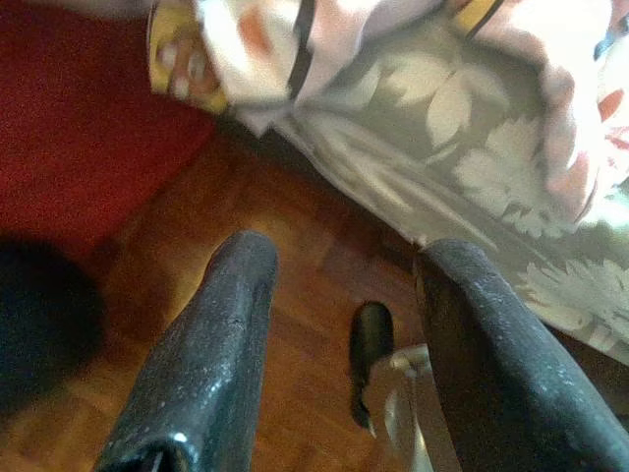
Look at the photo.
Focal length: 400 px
- closest to lens, the wooden floor at (296, 294) or the spot at pixel (207, 317): The spot at pixel (207, 317).
- closest to lens, the spot at pixel (314, 399) or the spot at pixel (183, 325): The spot at pixel (183, 325).
- closest to lens, the spot at pixel (274, 88) or the spot at pixel (205, 203): The spot at pixel (274, 88).
- closest to lens, the spot at pixel (463, 215) or the spot at pixel (450, 100): The spot at pixel (450, 100).
- measured distance the wooden floor at (296, 294) to the spot at pixel (463, 215): 14.2 in.
- measured distance the spot at pixel (183, 325) to the spot at pixel (314, 399): 25.1 in.
